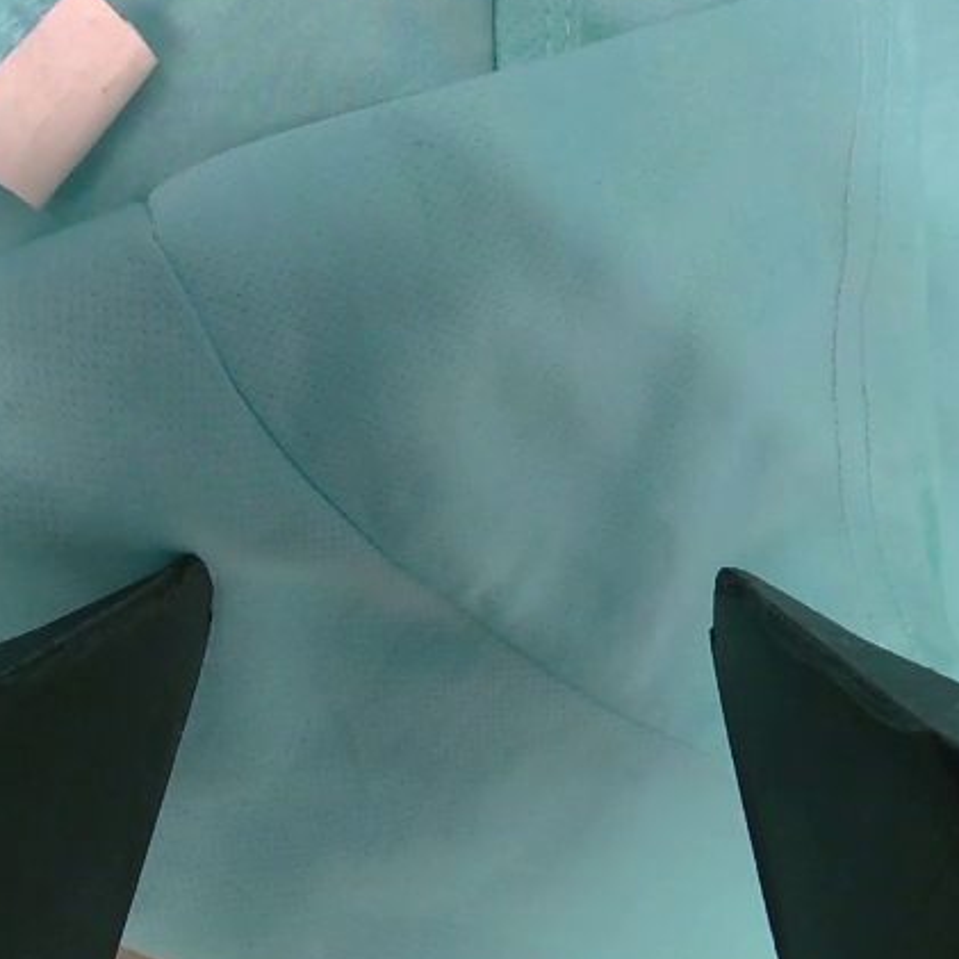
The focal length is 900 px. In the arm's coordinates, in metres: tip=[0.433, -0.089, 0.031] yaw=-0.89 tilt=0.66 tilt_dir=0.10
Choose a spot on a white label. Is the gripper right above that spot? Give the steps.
White label: at (48, 89)
Going straight down, the gripper lands at: (416, 544)
Gap right in the picture ≈ -0.051 m
Gap up in the picture ≈ 0.076 m
Picture right, in the arm's axes = (cos(yaw), sin(yaw)) = (cos(-0.89), sin(-0.89)) = (0.629, -0.777)
Picture up, in the arm's axes = (-sin(yaw), cos(yaw)) = (0.777, 0.629)
Move = gap right × picture right + gap up × picture up = -0.051 × (0.629, -0.777) + 0.076 × (0.777, 0.629) = (0.027, 0.087) m
New position = tip + move = (0.433, -0.089) + (0.027, 0.087) = (0.460, -0.002) m
Length of the move = √(0.027² + 0.087²) = 0.091 m
Lined up (within 0.02 m)? 0.091 ≥ 0.02, so no
